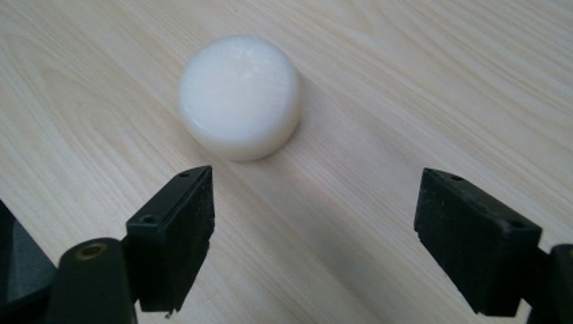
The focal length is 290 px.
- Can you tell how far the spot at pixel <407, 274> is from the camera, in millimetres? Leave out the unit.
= 156
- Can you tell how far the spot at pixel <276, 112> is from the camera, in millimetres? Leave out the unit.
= 147
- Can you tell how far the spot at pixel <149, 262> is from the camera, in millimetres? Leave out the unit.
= 66
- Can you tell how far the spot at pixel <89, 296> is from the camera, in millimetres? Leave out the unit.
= 50
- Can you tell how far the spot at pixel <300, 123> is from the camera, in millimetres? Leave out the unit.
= 179
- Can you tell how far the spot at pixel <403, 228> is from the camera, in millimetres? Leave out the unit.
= 162
